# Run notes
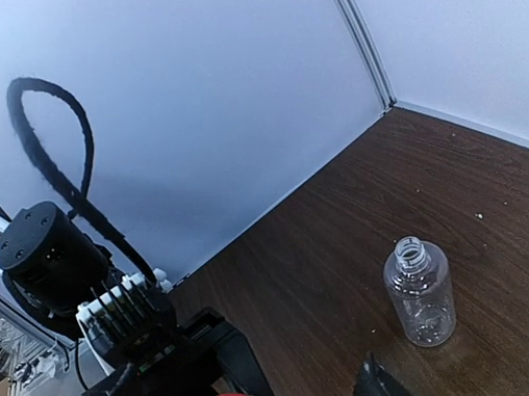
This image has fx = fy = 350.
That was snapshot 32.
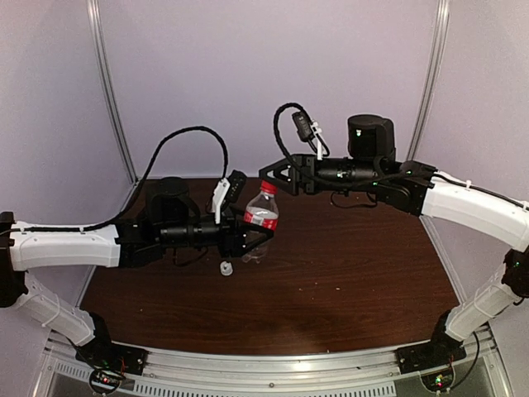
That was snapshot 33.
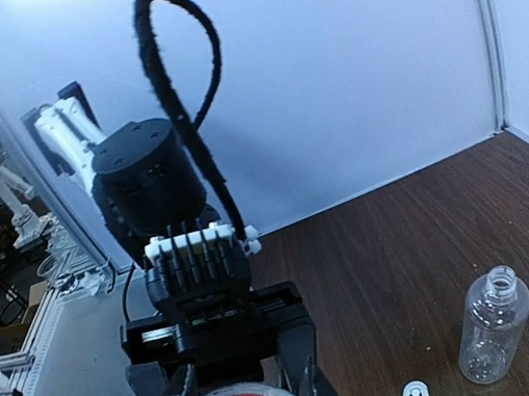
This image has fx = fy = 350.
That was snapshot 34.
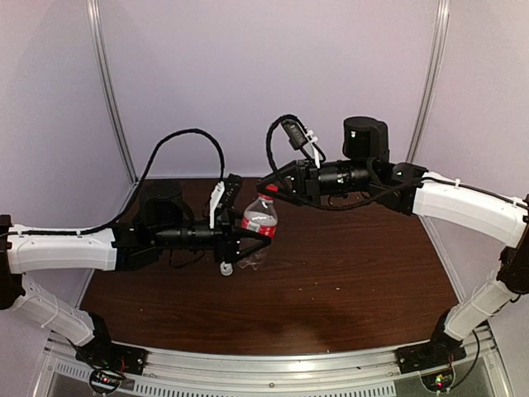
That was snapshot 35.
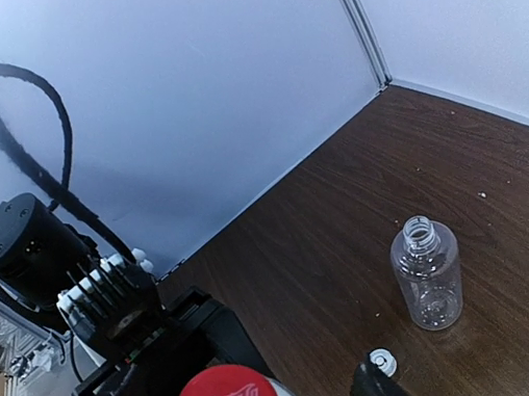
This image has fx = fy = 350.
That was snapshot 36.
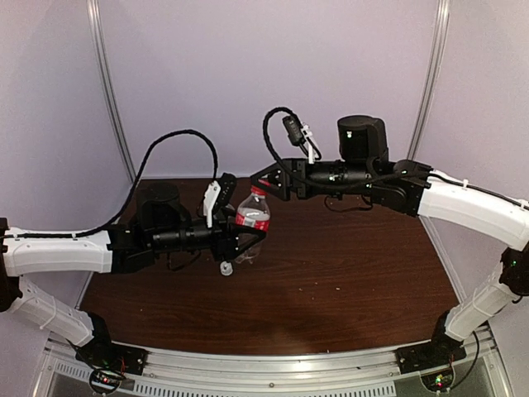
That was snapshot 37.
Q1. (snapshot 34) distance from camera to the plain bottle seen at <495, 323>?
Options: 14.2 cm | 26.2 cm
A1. 26.2 cm

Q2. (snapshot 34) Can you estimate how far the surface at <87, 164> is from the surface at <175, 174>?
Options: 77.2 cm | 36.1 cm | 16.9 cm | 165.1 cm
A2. 16.9 cm

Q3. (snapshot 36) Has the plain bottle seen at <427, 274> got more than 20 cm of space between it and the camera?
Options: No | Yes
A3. Yes

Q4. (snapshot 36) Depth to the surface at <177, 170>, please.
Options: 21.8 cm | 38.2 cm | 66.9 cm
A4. 66.9 cm

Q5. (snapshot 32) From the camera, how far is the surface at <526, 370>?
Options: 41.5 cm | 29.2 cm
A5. 29.2 cm

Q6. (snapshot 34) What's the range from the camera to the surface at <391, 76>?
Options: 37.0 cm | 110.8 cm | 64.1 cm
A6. 64.1 cm

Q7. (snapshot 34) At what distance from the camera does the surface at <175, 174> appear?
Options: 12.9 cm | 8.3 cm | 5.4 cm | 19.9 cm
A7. 19.9 cm

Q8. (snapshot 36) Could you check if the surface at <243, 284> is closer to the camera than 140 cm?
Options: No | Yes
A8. Yes

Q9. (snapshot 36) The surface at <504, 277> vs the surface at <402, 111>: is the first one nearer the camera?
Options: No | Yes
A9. Yes

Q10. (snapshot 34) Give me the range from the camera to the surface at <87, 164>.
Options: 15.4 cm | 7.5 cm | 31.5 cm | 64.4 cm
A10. 31.5 cm

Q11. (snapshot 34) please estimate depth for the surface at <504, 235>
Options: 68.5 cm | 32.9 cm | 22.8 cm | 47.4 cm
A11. 47.4 cm

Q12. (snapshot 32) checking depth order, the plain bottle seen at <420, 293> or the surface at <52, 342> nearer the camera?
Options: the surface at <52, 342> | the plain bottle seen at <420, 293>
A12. the plain bottle seen at <420, 293>

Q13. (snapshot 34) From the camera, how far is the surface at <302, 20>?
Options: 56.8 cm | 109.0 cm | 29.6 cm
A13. 56.8 cm

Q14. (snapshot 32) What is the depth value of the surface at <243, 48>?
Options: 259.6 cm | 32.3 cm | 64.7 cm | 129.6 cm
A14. 64.7 cm

